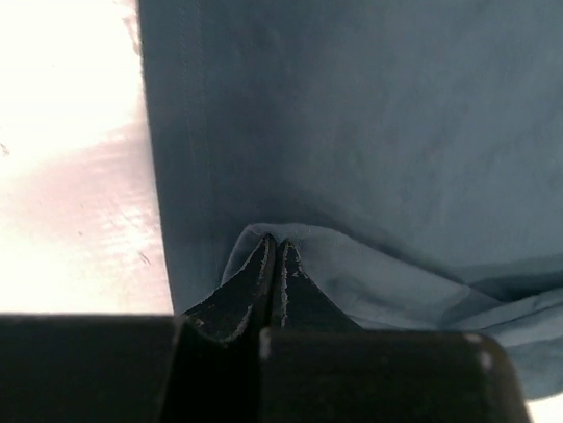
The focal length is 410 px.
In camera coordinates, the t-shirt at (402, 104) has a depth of 6.8 in.
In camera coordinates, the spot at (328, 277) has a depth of 7.8 in.
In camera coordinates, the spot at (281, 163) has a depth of 6.8 in.
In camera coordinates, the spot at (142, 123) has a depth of 6.1 in.
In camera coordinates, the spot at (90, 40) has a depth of 5.5 in.
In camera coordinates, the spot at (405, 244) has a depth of 7.9 in.
